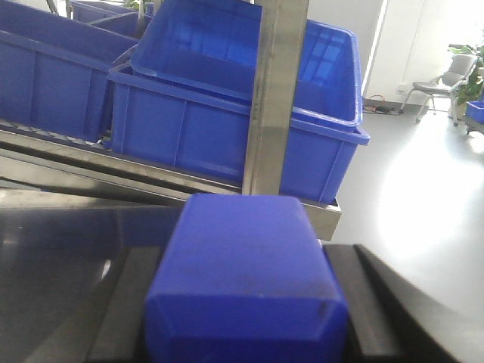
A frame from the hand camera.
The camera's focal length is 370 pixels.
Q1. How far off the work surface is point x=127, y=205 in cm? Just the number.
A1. 0.0

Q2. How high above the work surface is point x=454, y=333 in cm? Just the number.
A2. 27.7

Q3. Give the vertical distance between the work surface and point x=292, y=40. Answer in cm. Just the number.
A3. 29.3

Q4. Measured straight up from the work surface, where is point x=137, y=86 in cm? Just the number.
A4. 18.8

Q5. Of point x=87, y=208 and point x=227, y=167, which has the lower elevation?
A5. point x=87, y=208

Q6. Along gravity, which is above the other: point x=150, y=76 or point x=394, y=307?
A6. point x=394, y=307

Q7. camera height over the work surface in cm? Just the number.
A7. 32.6

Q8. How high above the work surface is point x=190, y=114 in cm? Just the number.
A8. 15.0

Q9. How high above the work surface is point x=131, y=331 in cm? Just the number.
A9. 26.4

